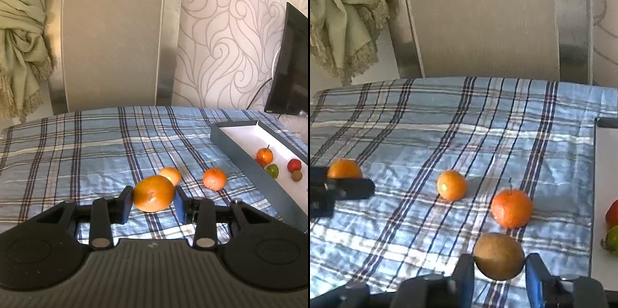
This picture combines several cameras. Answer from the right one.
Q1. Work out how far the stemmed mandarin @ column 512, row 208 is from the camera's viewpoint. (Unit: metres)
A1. 0.323 metres

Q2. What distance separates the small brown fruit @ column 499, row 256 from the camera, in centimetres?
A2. 13.6 centimetres

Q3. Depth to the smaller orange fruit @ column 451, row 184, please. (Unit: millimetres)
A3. 363 millimetres

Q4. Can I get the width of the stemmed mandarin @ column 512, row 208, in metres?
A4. 0.039 metres

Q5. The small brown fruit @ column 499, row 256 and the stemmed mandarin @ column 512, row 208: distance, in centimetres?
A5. 18.7 centimetres

